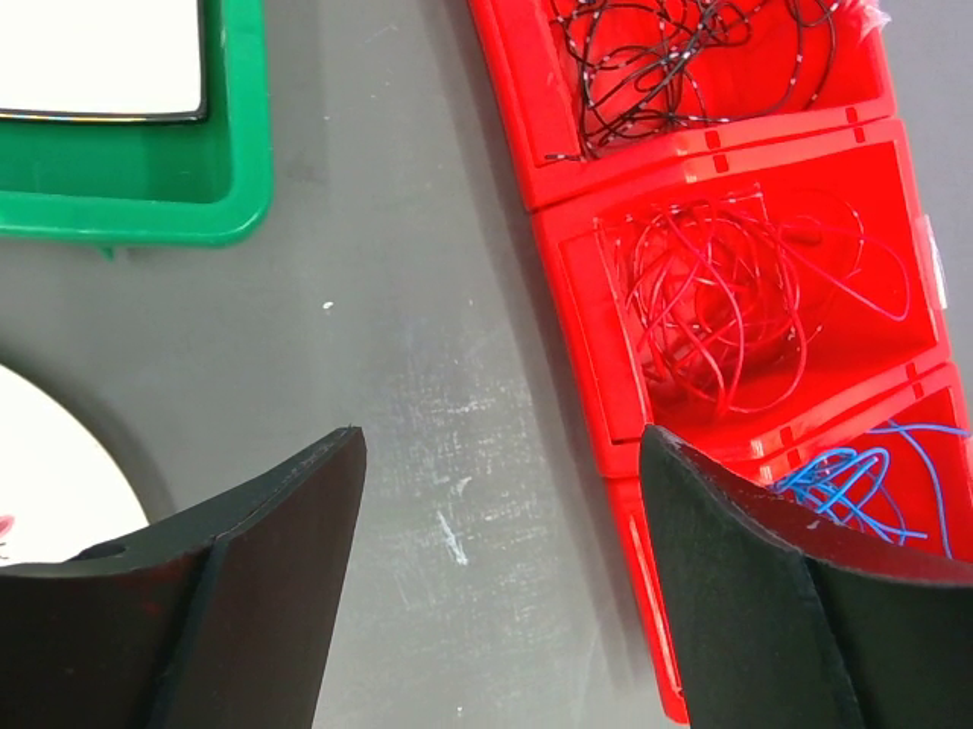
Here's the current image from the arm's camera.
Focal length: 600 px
Operator question: is the red compartment tray at 862,356 on the right of the gripper?
Yep
Is the gripper going to be short of the red compartment tray at 862,356 even after moving 6 centimetres in the direction it points?
Yep
Where is the red divided bin at 741,79 left-right relative to the gripper fingers, and how far (cm)?
Right by 12.7 centimetres
Quick check: fingertips to the red divided bin at 741,79, along the approach axis, how far (cm)?
Around 23.6 centimetres
